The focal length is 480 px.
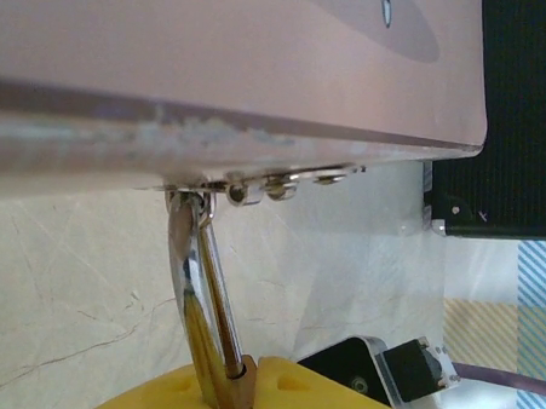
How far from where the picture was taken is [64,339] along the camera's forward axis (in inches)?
4.67

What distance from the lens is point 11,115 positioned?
0.03m

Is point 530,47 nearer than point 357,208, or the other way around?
point 357,208

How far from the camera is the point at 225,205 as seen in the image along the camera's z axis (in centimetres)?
18.3

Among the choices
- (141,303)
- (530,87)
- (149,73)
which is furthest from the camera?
(530,87)

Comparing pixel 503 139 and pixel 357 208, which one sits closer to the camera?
pixel 357 208

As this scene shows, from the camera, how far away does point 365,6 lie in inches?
3.29

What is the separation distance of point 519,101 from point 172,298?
15.92 inches

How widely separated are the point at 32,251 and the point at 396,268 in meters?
0.33

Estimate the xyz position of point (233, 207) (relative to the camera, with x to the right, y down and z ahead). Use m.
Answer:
(-0.016, 0.001, 0.187)

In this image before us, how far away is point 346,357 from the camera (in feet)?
0.71

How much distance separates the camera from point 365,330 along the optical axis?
33.1 centimetres

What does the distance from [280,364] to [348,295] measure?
0.722ft

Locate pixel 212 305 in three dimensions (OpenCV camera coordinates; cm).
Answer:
(-1.0, 1.6, 7.4)

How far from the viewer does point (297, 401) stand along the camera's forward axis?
7.3cm

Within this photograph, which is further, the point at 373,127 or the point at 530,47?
the point at 530,47

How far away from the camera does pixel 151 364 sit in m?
0.15

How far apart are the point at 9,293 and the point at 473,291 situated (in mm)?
624

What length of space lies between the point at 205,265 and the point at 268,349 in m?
0.15

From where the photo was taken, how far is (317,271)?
0.850 feet

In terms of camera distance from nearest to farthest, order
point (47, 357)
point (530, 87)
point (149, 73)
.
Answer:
point (149, 73) < point (47, 357) < point (530, 87)

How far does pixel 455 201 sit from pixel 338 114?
16.71 inches

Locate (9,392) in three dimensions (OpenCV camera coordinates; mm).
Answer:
(-61, 44, 105)
